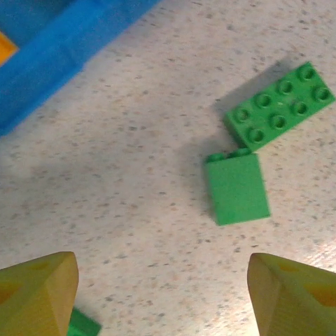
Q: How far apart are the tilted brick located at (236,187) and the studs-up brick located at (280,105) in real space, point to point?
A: 62 mm
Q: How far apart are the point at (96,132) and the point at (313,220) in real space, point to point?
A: 165 mm
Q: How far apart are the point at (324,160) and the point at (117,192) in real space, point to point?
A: 147 mm
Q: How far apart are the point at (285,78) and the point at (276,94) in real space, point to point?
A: 12 mm
